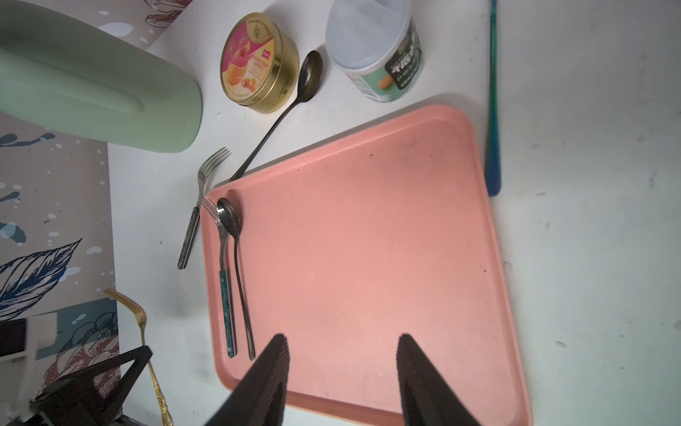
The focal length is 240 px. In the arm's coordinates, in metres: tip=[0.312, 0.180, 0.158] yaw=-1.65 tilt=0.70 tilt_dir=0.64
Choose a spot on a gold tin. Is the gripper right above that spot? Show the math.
Gold tin: at (259, 64)
Going straight down, the gripper lands at: (419, 276)
Gap right in the image: about -0.171 m
Gap up in the image: about 0.215 m
Image right, in the arm's axes = (cos(yaw), sin(yaw)) = (cos(-1.65), sin(-1.65)) = (-0.079, -0.997)
Image up, in the arm's axes = (-sin(yaw), cos(yaw)) = (0.997, -0.079)
Move = gap right * image right + gap up * image up = -0.171 * (-0.079, -0.997) + 0.215 * (0.997, -0.079) = (0.228, 0.154) m
Goal = tip + move = (0.312, 0.180) + (0.228, 0.154) = (0.540, 0.334) m
Distance to move = sqrt(0.228^2 + 0.154^2) = 0.275 m
Lined up (within 0.02 m)? 0.275 >= 0.02, so no
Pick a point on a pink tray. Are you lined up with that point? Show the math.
Pink tray: at (370, 261)
Going straight down, the gripper lands at: (419, 276)
Gap right in the image: about -0.049 m
Gap up in the image: about 0.009 m
Image right, in the arm's axes = (cos(yaw), sin(yaw)) = (cos(-1.65), sin(-1.65)) = (-0.079, -0.997)
Image up, in the arm's axes = (-sin(yaw), cos(yaw)) = (0.997, -0.079)
Move = gap right * image right + gap up * image up = -0.049 * (-0.079, -0.997) + 0.009 * (0.997, -0.079) = (0.013, 0.048) m
Goal = tip + move = (0.312, 0.180) + (0.013, 0.048) = (0.325, 0.228) m
Distance to move = sqrt(0.013^2 + 0.048^2) = 0.050 m
Lined up (within 0.02 m)? 0.050 >= 0.02, so no
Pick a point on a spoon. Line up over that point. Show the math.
Spoon: at (313, 64)
Going straight down, the gripper lands at: (419, 276)
Gap right in the image: about -0.106 m
Gap up in the image: about 0.205 m
Image right, in the arm's axes = (cos(yaw), sin(yaw)) = (cos(-1.65), sin(-1.65)) = (-0.079, -0.997)
Image up, in the arm's axes = (-sin(yaw), cos(yaw)) = (0.997, -0.079)
Move = gap right * image right + gap up * image up = -0.106 * (-0.079, -0.997) + 0.205 * (0.997, -0.079) = (0.213, 0.089) m
Goal = tip + move = (0.312, 0.180) + (0.213, 0.089) = (0.525, 0.269) m
Distance to move = sqrt(0.213^2 + 0.089^2) = 0.231 m
Lined up to begin with (within 0.02 m)? 0.231 >= 0.02, so no
